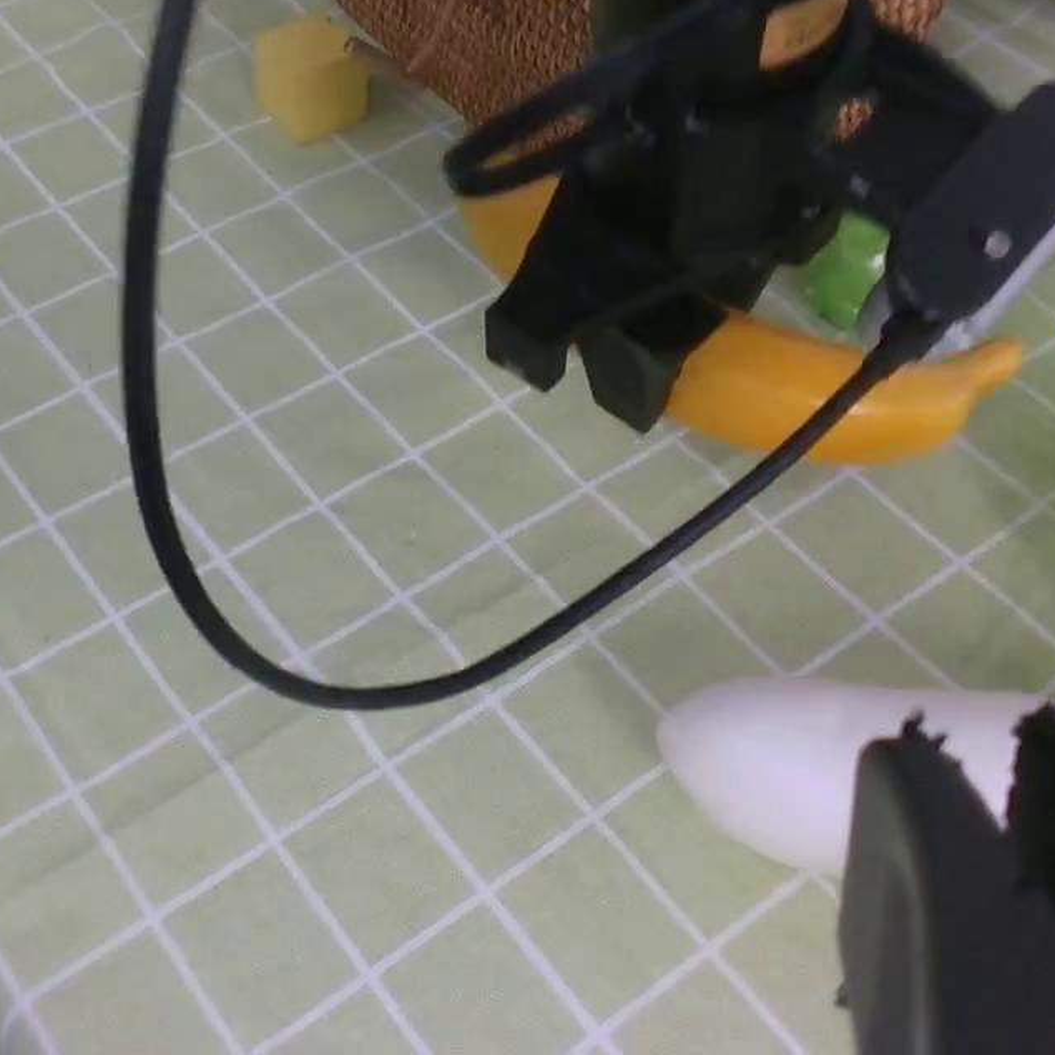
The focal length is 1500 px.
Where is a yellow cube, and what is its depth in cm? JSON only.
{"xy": [309, 85], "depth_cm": 63.1}
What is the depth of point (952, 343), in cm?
36.6
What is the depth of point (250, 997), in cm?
40.5
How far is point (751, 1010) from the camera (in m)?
0.403
